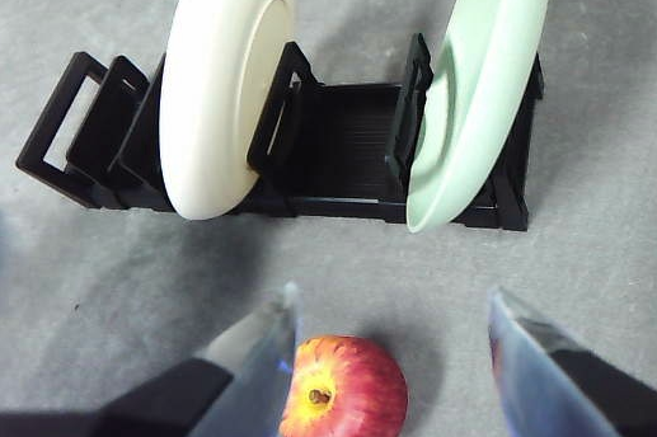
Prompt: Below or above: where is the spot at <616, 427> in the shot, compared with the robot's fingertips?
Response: Below.

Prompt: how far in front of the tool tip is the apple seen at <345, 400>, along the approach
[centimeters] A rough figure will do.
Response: 13

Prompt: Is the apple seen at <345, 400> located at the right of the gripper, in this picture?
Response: No.

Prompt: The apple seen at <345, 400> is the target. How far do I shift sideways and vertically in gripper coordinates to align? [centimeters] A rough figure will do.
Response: left 3 and down 14

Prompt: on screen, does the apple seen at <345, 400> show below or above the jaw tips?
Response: Below.

